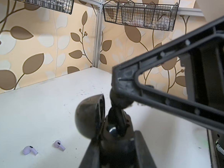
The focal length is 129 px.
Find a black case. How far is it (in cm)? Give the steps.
Pixel: (90, 117)
Edges: (76, 107), (102, 119)
Size in the image = √((102 − 76)² + (119 − 107)²) = 29 px
Real size ≈ 1.9 cm
Distance from the camera = focal length × real size / size in the image = 129 × 1.9 / 29 = 8.5 cm
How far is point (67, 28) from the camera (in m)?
0.718
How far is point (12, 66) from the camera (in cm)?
53.4
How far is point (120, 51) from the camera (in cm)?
88.0
